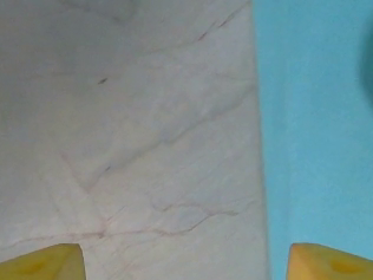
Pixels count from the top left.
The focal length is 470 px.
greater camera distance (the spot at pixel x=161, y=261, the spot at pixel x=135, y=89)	The spot at pixel x=161, y=261.
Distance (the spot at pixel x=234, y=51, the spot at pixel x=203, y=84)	1.5 cm.
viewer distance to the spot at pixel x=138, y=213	15.5 cm.
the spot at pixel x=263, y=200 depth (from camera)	18.0 cm.
